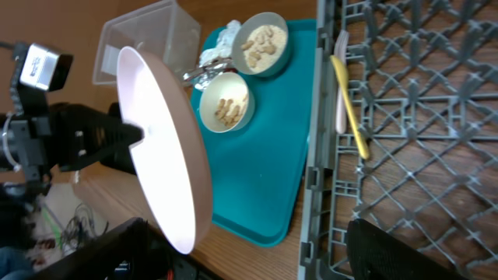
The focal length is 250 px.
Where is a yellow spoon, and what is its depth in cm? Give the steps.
Position in the image: (341, 72)
Edges: (336, 57), (367, 158)
Size in the image = sqrt((367 - 336)^2 + (158 - 57)^2) = 106 px
Actual size: about 14.9 cm
Distance from the camera = focal length * actual size / size in the image = 250 * 14.9 / 106 = 35.1 cm
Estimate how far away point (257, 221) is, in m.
0.46
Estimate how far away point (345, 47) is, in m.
0.39
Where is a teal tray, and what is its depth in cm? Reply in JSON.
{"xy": [257, 155], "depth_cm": 48.4}
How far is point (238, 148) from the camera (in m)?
0.51
